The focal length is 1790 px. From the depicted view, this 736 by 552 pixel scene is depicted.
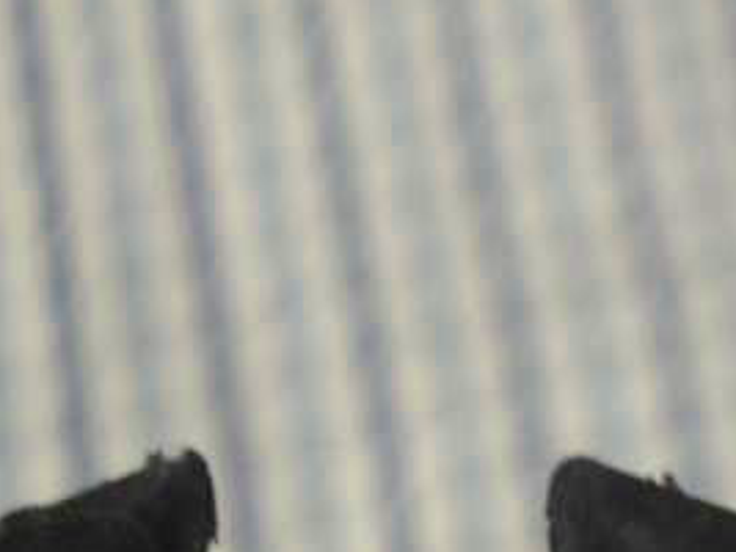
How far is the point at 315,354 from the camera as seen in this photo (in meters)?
0.331

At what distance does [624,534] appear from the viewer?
5.18 inches

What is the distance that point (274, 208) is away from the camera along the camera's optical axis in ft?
1.113

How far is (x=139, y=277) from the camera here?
0.336 m

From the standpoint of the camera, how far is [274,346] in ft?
1.087

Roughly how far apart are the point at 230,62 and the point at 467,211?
0.054 meters

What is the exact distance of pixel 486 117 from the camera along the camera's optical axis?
0.344m

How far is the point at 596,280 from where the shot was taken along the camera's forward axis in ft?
1.094

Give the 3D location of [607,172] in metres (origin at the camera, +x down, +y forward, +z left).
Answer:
(-0.019, 0.340, -0.045)

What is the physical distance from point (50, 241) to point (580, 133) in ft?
0.334

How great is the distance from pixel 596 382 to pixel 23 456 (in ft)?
0.347

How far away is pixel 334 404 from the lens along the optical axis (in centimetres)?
32.8

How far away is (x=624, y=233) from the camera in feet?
1.102

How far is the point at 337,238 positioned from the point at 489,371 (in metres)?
0.038

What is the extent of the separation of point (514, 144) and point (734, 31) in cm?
4.8

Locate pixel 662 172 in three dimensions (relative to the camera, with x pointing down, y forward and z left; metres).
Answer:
(-0.019, 0.339, -0.055)

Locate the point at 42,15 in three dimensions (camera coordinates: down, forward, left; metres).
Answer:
(-0.050, 0.352, 0.063)

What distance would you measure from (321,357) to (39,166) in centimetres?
6.5
